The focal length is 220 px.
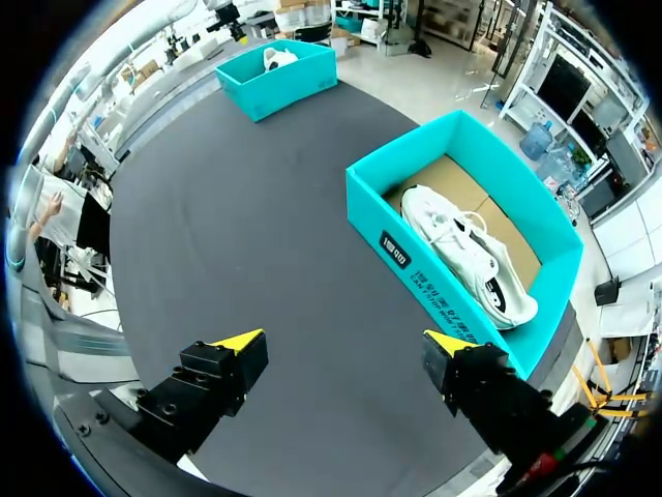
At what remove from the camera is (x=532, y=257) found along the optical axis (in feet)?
1.163

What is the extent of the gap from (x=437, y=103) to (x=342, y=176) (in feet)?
6.845

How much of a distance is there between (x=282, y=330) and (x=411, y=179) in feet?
1.237

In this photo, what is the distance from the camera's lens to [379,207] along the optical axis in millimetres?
257

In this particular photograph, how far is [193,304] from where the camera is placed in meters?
0.350

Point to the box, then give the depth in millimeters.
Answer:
(385, 206), 247 millimeters

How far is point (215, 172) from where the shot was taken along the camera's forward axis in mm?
448

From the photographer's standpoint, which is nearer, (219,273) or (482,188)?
(219,273)

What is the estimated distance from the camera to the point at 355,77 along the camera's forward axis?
185.1 cm

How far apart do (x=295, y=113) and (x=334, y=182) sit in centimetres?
28.9

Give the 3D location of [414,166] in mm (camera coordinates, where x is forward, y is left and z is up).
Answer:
(389, -136, 175)

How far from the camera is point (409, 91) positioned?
1734mm

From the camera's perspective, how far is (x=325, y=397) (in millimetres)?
301

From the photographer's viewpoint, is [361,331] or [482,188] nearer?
[361,331]

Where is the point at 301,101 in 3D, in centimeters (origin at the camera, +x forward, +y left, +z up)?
(52.2, 13.1, 45.6)

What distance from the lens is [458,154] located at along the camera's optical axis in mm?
402

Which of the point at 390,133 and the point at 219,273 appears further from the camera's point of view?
the point at 390,133

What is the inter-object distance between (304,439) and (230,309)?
0.274 meters
